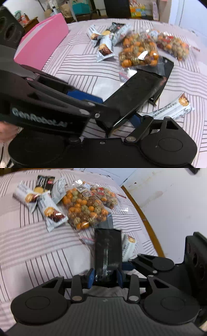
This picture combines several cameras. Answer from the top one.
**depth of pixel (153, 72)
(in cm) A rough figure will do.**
16 cm.

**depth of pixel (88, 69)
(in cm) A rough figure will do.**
23 cm.

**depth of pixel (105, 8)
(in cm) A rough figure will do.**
106 cm.

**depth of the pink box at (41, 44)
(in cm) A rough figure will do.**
25 cm.

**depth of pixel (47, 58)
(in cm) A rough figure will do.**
30 cm.

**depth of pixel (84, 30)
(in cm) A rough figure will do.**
34 cm.

